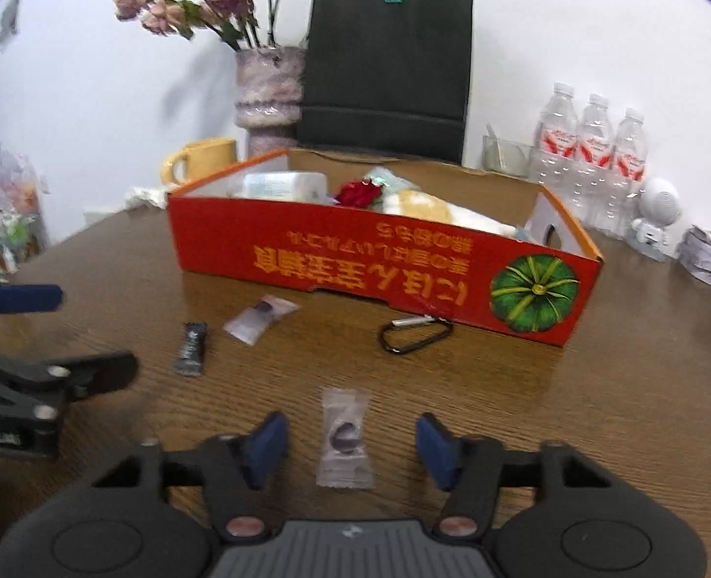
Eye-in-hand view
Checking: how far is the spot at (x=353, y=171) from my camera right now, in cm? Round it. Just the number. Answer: 44
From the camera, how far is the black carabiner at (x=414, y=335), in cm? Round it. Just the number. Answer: 23
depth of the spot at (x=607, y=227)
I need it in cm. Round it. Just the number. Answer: 51
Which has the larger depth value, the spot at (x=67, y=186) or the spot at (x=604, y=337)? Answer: spot at (x=67, y=186)
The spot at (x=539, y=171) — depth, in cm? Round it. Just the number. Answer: 51
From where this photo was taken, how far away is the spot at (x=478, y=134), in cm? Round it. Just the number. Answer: 56
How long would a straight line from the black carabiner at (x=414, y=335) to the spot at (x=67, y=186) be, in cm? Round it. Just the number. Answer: 148
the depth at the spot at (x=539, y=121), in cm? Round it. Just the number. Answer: 50
